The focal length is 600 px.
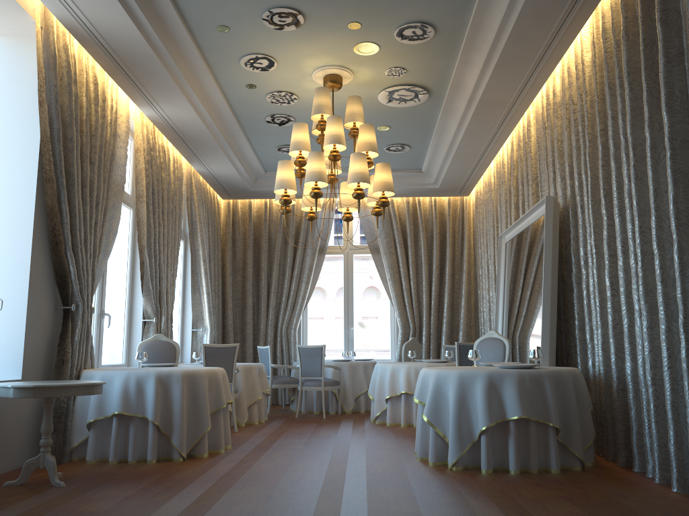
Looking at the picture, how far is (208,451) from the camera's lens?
594 cm

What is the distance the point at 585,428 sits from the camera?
5194 mm

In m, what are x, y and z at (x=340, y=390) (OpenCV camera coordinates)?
(-0.06, 2.12, 9.55)

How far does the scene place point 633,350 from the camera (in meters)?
5.02

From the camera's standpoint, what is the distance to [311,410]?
32.7ft

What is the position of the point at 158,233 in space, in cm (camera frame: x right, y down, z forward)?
(-261, -34, 836)

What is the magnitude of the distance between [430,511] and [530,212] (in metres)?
4.26

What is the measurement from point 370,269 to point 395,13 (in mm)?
13070

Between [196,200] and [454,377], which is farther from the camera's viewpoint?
[196,200]

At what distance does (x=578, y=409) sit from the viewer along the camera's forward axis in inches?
206

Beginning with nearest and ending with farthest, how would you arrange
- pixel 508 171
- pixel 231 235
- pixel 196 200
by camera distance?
pixel 508 171 → pixel 196 200 → pixel 231 235

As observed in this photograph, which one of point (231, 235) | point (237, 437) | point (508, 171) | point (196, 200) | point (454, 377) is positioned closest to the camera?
point (454, 377)

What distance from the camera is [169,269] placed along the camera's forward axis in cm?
861

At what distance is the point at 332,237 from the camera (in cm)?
1889

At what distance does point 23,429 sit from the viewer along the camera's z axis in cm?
530

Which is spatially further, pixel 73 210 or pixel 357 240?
pixel 357 240

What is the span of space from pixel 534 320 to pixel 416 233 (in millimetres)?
5456

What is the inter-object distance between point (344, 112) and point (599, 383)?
16.0 feet

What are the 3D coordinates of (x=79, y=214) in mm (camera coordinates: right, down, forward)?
(-2654, -435, 5982)

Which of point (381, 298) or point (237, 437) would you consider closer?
point (237, 437)

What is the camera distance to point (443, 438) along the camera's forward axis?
5306 mm

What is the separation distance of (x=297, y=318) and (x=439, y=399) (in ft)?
21.1

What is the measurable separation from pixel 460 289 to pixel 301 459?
6943 mm
